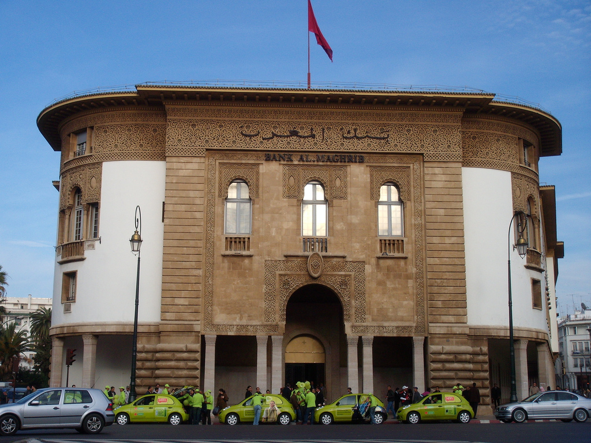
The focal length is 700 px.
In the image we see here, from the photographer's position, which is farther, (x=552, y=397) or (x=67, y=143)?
(x=67, y=143)

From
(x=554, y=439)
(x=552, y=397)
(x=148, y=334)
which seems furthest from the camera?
(x=148, y=334)

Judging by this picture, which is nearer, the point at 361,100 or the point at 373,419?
the point at 373,419

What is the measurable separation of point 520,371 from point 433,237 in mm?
7202

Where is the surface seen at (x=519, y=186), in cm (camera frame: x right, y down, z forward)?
(1044, -166, 3269)

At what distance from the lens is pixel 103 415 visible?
18891 millimetres

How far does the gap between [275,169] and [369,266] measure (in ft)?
19.4

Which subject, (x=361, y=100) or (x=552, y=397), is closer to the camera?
(x=552, y=397)

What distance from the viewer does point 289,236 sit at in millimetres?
30422

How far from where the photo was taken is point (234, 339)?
32781 mm

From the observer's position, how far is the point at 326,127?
102ft

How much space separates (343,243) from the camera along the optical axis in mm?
30484

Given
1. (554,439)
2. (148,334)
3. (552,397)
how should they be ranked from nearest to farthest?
(554,439) < (552,397) < (148,334)

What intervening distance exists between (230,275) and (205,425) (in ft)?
28.0

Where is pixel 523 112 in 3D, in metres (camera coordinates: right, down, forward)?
(10.54, -5.05, 32.34)

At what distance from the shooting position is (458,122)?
103 ft

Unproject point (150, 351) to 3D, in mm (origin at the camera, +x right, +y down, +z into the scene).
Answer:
(-6102, 5472, 29438)

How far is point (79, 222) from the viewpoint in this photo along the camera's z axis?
32219 millimetres

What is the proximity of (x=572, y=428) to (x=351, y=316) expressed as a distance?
38.8 feet

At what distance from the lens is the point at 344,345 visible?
33.0 metres

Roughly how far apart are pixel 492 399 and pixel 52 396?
71.6ft

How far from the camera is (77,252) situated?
3148 centimetres

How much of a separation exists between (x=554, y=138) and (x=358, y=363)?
1530 cm
